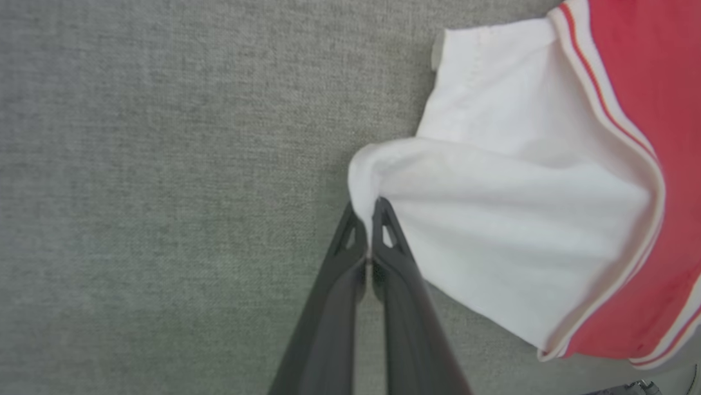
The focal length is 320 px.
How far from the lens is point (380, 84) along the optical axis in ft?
0.350

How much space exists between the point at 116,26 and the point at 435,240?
0.122 metres

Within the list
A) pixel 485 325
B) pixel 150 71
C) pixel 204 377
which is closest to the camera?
pixel 150 71

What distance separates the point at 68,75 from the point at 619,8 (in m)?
0.194

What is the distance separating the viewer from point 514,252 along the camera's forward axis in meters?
0.121

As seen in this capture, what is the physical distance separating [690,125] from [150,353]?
9.66 inches

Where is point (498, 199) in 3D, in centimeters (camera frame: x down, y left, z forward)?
(0.1, -5.3, 11.1)

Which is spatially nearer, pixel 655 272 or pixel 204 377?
pixel 204 377

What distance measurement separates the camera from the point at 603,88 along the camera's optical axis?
11.5cm

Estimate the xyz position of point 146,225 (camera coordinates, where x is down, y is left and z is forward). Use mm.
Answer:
(9, 64, 99)

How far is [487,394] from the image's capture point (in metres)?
0.150

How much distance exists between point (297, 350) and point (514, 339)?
0.415ft

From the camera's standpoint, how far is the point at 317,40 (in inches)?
3.94

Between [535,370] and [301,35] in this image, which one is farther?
[535,370]

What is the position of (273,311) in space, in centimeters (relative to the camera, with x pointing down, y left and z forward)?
(4.1, 2.7, 11.4)

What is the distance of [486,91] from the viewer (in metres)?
0.107

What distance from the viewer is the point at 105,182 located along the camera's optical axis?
3.71 inches

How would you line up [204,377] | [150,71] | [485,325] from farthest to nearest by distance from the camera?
[485,325] > [204,377] > [150,71]

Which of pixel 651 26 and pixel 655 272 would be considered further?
pixel 655 272

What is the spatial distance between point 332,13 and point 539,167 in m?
0.089

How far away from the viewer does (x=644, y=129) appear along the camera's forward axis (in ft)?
0.421

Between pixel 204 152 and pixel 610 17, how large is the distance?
15.8 centimetres

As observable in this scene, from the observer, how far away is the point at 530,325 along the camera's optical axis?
139 mm
